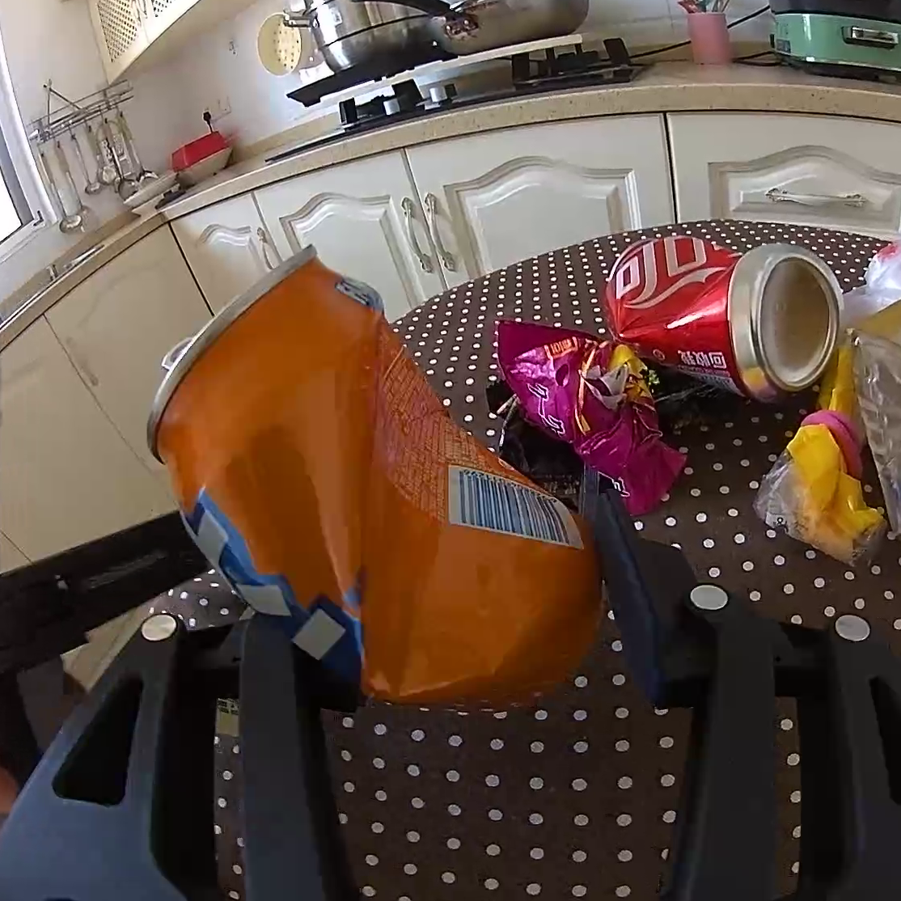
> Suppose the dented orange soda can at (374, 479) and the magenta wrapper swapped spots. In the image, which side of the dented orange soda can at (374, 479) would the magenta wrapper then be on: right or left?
Left
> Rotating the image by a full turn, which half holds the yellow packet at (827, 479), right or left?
Right
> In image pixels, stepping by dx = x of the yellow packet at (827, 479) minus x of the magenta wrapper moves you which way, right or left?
Right
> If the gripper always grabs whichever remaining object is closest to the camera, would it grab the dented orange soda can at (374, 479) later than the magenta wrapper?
No
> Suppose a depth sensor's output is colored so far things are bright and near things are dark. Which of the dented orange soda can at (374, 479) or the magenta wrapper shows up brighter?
The magenta wrapper
